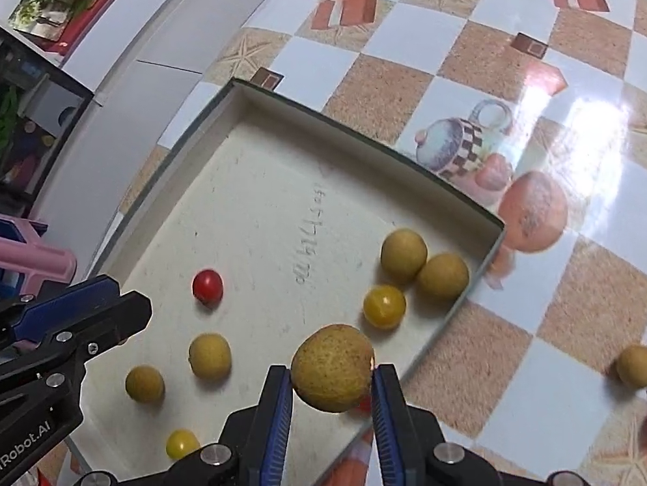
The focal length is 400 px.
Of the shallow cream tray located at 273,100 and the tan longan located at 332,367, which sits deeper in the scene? shallow cream tray
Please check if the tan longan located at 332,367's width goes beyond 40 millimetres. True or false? False.
